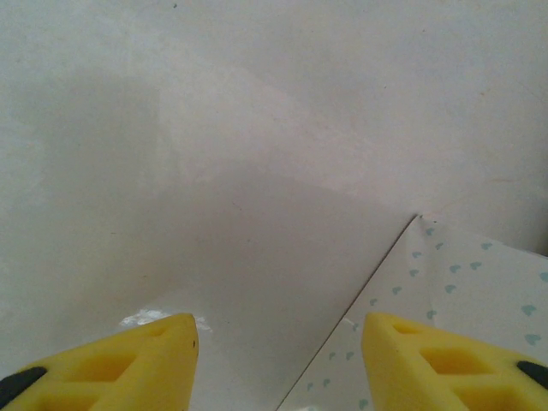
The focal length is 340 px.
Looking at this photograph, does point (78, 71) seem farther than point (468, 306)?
No

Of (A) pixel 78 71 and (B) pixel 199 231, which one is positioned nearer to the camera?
(A) pixel 78 71

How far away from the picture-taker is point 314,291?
134mm

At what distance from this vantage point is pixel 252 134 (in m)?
0.109

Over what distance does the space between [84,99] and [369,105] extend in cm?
9.5

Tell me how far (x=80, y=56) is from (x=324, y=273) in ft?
0.351

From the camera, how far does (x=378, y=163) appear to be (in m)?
0.134

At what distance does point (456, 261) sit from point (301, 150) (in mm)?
72

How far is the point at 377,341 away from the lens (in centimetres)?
8.1

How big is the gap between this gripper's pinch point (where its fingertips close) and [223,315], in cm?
3.2

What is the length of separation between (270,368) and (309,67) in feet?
0.374

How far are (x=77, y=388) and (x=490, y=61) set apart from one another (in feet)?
0.617

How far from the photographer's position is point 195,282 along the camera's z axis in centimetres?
11.2

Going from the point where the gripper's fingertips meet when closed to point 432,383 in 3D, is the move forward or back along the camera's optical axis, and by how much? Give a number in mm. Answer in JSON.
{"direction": "back", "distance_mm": 36}

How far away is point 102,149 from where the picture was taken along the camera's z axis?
9.1 centimetres

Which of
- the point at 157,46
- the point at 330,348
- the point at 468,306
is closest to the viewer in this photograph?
the point at 157,46

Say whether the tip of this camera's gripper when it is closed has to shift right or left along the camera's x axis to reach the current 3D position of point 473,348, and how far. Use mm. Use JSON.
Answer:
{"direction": "right", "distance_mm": 40}

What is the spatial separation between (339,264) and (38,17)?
122 mm

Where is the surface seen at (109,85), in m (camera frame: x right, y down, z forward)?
(-0.044, -0.032, 0.088)

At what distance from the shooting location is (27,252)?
0.290ft

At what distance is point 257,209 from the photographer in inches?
4.55

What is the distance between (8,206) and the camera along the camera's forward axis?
8.5 centimetres

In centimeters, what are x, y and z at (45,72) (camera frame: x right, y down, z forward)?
(-5.6, -3.3, 8.2)

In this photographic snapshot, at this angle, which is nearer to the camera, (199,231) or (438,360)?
(438,360)

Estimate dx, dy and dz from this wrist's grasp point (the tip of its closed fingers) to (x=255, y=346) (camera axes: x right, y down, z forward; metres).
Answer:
(-0.009, 0.019, 0.034)

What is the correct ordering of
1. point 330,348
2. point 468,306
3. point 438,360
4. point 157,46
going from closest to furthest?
1. point 438,360
2. point 157,46
3. point 468,306
4. point 330,348

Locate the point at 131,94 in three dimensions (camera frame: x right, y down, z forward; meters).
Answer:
(-0.039, -0.030, 0.091)
